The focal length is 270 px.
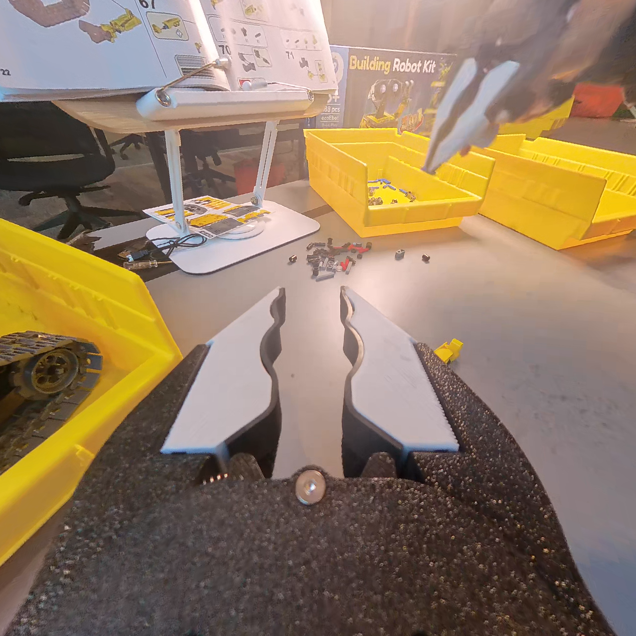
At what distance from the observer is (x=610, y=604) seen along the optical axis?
0.427 ft

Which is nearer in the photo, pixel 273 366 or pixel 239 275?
pixel 273 366

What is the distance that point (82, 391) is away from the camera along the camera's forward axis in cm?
19.8

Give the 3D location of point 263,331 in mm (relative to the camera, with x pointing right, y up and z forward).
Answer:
(-21, -5, 101)

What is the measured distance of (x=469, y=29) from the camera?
552mm

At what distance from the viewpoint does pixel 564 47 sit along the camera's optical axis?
9.29 inches

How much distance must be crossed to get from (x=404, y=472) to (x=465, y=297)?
0.964ft

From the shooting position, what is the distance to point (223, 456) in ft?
0.205

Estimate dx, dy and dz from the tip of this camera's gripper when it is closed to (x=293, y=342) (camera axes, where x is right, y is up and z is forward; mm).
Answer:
(-23, -37, 97)

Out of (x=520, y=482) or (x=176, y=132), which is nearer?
(x=520, y=482)

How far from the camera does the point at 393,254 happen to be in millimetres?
379

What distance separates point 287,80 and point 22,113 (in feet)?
6.573

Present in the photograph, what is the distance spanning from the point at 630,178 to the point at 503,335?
456mm

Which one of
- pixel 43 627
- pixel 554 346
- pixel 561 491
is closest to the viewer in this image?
pixel 43 627

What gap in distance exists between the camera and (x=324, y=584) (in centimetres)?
4.1

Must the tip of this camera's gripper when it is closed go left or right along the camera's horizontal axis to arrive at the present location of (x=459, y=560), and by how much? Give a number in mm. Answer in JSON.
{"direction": "right", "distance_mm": 23}

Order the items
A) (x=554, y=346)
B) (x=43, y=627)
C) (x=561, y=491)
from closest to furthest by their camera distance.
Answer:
1. (x=43, y=627)
2. (x=561, y=491)
3. (x=554, y=346)

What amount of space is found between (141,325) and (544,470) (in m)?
0.274

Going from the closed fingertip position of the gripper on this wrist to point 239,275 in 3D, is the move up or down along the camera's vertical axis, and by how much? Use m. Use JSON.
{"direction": "up", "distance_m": 0.038}

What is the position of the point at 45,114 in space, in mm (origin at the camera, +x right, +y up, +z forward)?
(-1465, 1095, 1433)

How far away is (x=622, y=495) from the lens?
165 millimetres

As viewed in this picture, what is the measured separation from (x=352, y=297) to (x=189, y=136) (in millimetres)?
2003

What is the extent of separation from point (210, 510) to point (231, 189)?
277.3 centimetres

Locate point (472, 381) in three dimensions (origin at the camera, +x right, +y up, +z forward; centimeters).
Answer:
(13.0, -5.4, 22.4)

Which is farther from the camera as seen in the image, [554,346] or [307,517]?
[554,346]

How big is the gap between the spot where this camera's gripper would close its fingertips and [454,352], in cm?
14.5

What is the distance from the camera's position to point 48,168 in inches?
55.71
